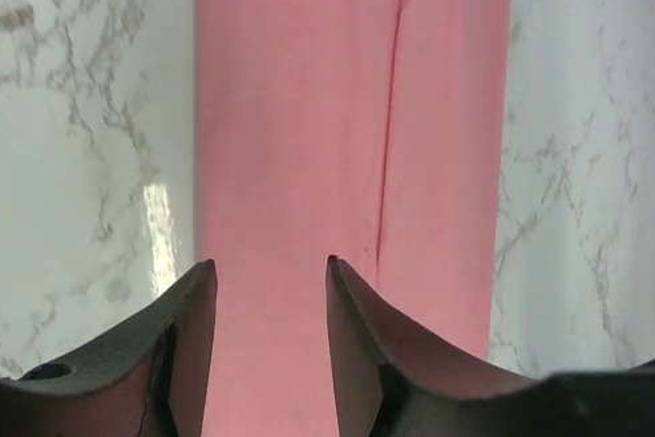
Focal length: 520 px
> I want to know the distance between the gripper fingertips and the pink cloth at (354, 4). (in cm) Tell me briefly.
The pink cloth at (354, 4) lies roughly 21.5 cm from the fingertips.
